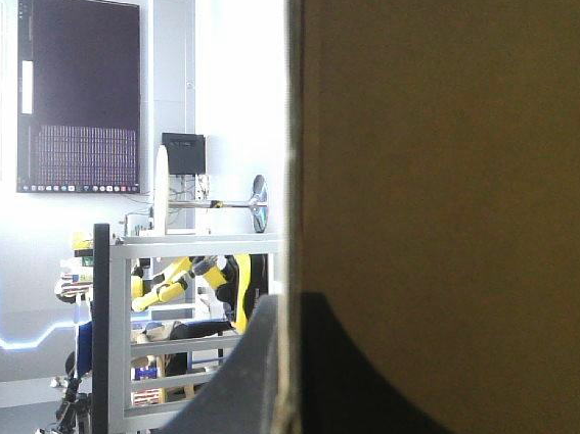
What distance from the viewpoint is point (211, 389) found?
7.9cm

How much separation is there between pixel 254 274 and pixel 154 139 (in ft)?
9.23

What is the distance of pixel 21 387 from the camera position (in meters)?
4.17

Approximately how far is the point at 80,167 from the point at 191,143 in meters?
1.01

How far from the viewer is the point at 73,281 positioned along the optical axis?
7.458ft

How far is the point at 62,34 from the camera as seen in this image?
4.70m

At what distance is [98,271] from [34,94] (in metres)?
3.76

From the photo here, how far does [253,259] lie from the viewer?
236.1cm

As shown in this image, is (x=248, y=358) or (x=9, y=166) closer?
(x=248, y=358)

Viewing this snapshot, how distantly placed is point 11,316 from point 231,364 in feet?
15.78

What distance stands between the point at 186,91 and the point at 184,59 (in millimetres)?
324

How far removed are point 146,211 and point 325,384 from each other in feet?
15.47

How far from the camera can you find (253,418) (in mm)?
70

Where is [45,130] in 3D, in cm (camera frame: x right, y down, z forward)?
(-219.0, -78.3, 453.9)

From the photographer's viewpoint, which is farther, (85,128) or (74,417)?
(85,128)

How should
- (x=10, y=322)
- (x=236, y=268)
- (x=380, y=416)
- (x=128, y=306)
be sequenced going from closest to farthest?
(x=380, y=416)
(x=128, y=306)
(x=236, y=268)
(x=10, y=322)

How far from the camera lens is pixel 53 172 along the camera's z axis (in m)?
4.51

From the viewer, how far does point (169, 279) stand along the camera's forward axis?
2.94 meters

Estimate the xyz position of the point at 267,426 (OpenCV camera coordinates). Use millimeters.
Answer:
(-3, 28, 68)

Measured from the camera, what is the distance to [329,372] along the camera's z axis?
0.08 metres

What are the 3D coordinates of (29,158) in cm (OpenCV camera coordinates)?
(-229.4, -51.6, 446.8)

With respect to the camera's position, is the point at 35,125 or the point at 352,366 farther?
the point at 35,125

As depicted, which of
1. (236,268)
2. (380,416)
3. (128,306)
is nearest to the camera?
(380,416)
